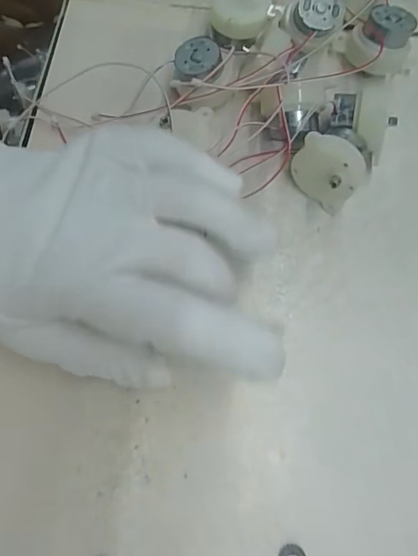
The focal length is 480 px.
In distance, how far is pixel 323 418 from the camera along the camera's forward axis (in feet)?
0.75

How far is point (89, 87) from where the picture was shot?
23.7 cm

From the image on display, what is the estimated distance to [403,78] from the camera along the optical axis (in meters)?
0.27

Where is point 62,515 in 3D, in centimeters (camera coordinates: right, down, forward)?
(-6.0, 9.4, 20.7)

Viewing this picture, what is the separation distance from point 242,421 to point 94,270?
9.8cm

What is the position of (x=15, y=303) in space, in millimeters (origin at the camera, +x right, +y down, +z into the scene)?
(-74, 9, 179)

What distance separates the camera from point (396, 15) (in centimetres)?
24.2

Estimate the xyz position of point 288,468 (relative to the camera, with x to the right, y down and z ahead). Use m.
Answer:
(0.032, 0.078, 0.222)

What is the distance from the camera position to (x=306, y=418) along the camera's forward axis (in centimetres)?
22.7

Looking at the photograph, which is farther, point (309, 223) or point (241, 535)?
point (309, 223)

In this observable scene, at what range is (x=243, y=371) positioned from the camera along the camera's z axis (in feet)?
0.58

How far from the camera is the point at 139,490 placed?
0.21 metres

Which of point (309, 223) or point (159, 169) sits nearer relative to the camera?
point (159, 169)

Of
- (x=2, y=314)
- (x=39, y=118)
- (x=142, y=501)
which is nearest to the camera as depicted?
(x=2, y=314)

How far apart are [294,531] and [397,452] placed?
54 millimetres

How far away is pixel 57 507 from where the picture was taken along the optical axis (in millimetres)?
207

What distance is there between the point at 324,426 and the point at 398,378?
4.0 cm

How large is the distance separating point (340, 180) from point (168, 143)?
82mm

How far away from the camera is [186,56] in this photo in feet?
0.75

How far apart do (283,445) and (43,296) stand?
0.12 meters

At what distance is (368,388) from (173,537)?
0.341 ft

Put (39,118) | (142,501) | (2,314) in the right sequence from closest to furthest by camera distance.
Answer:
(2,314) → (142,501) → (39,118)

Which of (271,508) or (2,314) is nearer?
(2,314)
